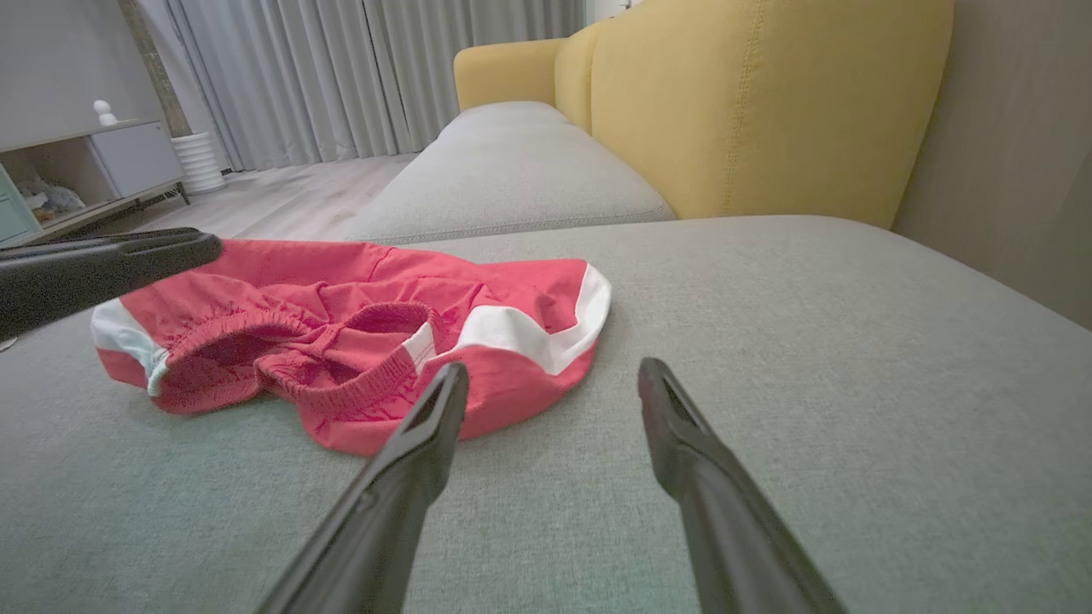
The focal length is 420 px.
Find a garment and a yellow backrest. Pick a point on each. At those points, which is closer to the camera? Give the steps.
Garment: pixel (282, 309), depth: about 26.1 cm
Yellow backrest: pixel (763, 96), depth: about 53.2 cm
Comparison: 26.1 < 53.2
Closer: garment
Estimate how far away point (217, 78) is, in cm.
315.2
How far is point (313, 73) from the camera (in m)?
3.201
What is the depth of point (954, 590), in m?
0.148
